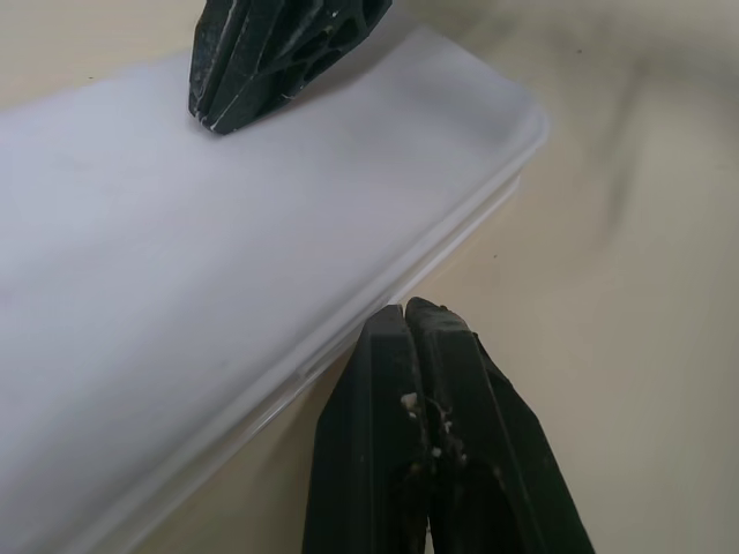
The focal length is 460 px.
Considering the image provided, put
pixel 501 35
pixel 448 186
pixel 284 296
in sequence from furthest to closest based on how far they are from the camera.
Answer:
pixel 501 35 → pixel 448 186 → pixel 284 296

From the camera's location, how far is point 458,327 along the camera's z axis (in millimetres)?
76

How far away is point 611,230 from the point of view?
6.01 inches

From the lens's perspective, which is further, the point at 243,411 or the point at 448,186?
the point at 448,186

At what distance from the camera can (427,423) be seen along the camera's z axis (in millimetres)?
62

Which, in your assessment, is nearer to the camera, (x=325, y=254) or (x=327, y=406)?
(x=327, y=406)

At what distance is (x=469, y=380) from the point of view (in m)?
0.07

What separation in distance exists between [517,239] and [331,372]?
78 millimetres

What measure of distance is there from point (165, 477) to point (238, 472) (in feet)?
0.05

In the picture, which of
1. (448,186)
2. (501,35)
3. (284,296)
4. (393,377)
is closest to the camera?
(393,377)

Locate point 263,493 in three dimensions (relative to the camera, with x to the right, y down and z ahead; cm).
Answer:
(-2.0, 4.1, 8.7)

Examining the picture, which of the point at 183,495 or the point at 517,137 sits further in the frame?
the point at 517,137

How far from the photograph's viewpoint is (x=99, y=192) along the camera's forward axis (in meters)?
0.10

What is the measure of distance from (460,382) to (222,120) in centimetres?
8.3

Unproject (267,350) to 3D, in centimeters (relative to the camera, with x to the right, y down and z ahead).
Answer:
(-1.9, 1.3, 8.4)

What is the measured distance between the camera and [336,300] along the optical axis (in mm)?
91

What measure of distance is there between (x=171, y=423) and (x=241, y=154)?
63mm

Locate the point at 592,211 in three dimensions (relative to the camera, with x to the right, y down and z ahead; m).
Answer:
(0.076, -0.023, 0.155)

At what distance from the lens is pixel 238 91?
0.10 m

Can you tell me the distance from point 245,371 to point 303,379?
0.01 metres

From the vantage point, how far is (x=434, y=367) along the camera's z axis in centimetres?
6.7

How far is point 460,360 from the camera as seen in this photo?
0.07 metres

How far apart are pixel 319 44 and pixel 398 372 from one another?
0.266 feet
